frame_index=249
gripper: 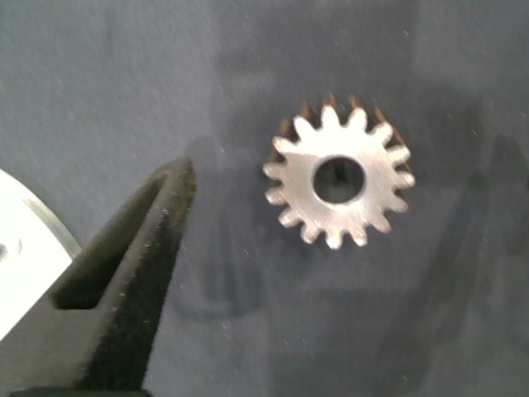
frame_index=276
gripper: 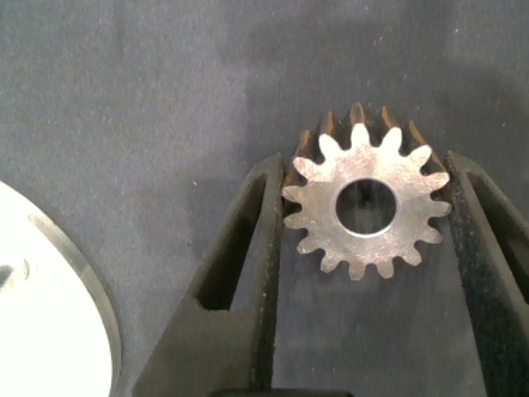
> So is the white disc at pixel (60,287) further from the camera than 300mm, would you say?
no
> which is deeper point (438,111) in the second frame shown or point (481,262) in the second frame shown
point (438,111) in the second frame shown
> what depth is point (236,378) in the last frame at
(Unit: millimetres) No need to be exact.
approximately 68mm
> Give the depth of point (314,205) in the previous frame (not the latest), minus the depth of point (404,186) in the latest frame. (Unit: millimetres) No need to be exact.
23mm
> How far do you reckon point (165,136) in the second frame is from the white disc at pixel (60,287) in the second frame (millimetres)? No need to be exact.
approximately 62mm
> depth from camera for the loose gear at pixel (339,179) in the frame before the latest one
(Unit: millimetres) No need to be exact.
approximately 154mm
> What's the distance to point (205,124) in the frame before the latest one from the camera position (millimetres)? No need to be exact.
approximately 154mm
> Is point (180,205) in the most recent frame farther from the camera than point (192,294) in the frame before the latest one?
no
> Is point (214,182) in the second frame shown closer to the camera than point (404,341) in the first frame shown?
yes
